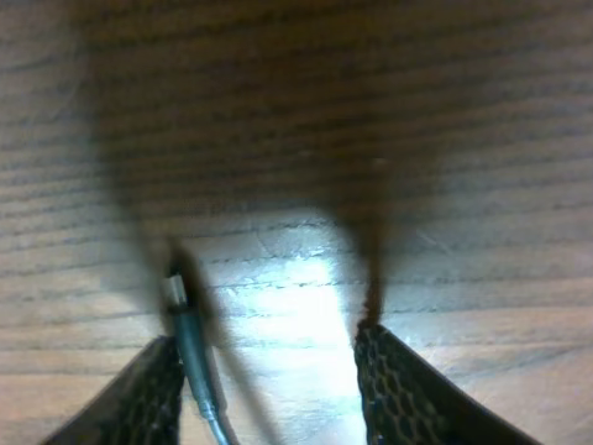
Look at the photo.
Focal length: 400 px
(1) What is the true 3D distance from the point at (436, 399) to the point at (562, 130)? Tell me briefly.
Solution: Best guess: 50mm.
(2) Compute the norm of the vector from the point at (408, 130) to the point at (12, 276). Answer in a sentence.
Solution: My estimate is 91mm.
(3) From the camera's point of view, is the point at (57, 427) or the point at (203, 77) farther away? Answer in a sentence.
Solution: The point at (57, 427) is further away.
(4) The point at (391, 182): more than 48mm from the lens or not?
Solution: Yes.
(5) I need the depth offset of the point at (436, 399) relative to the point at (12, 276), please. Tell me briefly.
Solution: Close to -22mm.
